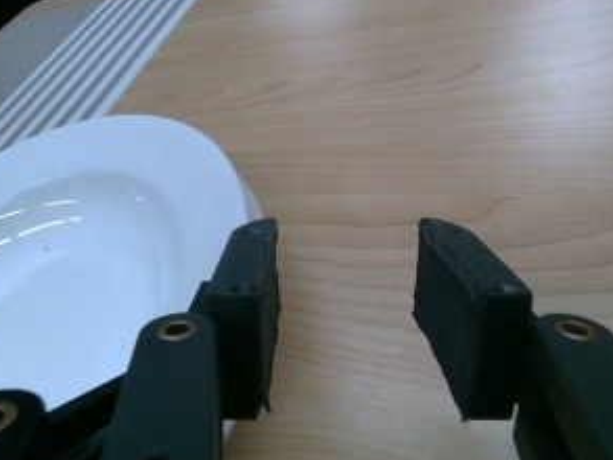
More than 10 in between the camera and the surface at [88, 111]? (yes/no)
yes

Which is nearer to the camera, would you say: the surface at [505, 402] or the surface at [250, 74]?
the surface at [505, 402]

Does the camera see the surface at [574, 287] at a greater distance than the surface at [51, 80]? (yes/no)
no

As seen in the photo, which lies farther from the camera: the surface at [582, 312] or the surface at [13, 197]?
the surface at [13, 197]

How far do you reckon the surface at [13, 197] is from the surface at [582, 312]? A rough figure will do.
10 in

